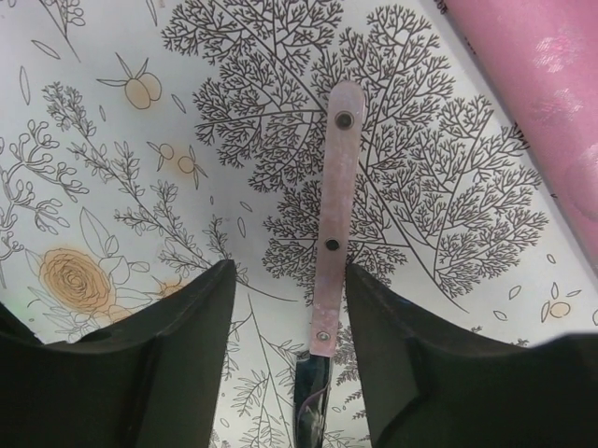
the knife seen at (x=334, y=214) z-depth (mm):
136
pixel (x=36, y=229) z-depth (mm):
171
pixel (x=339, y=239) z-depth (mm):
140
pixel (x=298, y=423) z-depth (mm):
192
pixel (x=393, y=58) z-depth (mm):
115
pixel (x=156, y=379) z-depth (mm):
65
